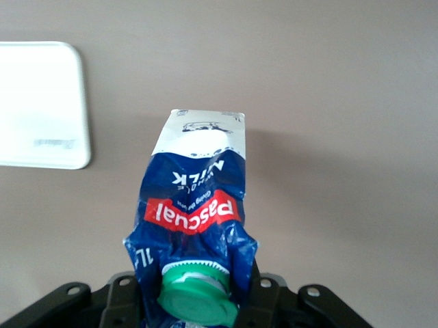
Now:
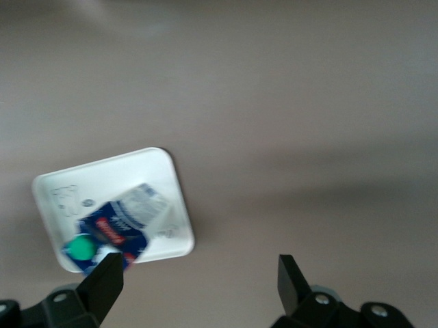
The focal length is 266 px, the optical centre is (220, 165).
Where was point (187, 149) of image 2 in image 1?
[97, 54]
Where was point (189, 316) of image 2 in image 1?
[74, 231]
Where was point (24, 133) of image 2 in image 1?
out of view
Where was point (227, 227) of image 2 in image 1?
[124, 150]
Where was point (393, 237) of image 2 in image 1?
[280, 198]
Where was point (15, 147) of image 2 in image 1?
out of view
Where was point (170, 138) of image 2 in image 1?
[82, 37]
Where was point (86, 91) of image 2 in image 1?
out of view
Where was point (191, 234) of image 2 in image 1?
[87, 147]
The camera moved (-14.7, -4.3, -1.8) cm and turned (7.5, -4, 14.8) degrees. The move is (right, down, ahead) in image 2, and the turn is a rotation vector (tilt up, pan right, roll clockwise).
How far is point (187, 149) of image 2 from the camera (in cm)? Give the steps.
Same point in image 1: (97, 54)
Lens distortion: small
Corrected for the turn = (97, 54) rotated by (-7.5, 4, -14.8) degrees = (105, 125)
Shift in x = 105 - 187 = -82 px
Pixels from centre = 105 - 220 = -115 px
Depth = (focal length * move right - pixels from centre * move ahead) / shift = (266 * (-14.7) - (-115) * (-1.8)) / (-82) = (-3910.2 - 207) / (-82) = -4117.2 / (-82) = 50.2 cm
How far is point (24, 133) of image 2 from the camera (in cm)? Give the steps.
Same point in image 1: out of view, so can't triangulate
Depth by eye ≈ 54.4 cm
